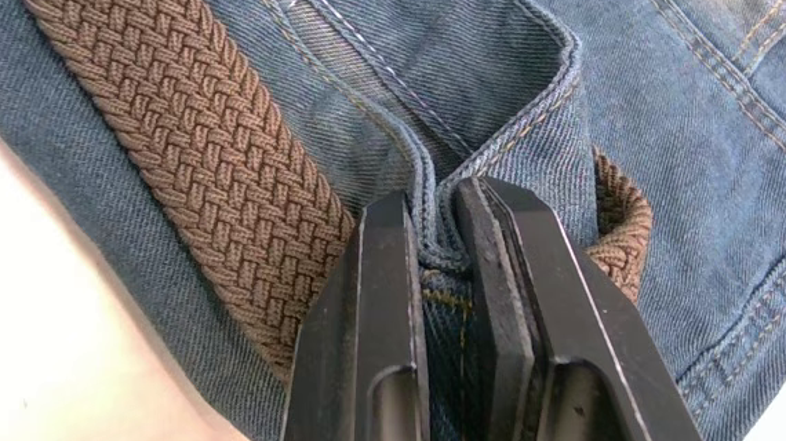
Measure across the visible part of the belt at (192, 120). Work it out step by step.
Actual size: about 2.7 cm
Edge pixels: (131, 161), (258, 77)
Size in the image = sqrt((258 - 131)^2 + (161 - 77)^2) = 152 px
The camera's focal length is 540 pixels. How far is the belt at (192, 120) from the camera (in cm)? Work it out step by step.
Depth = focal length * actual size / size in the image = 540 * 2.7 / 152 = 9.6 cm
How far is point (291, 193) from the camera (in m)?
0.093
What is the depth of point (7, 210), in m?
0.109
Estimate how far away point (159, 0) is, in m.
0.098
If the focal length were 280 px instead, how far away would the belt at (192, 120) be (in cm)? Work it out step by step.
Depth = focal length * actual size / size in the image = 280 * 2.7 / 152 = 5.0 cm
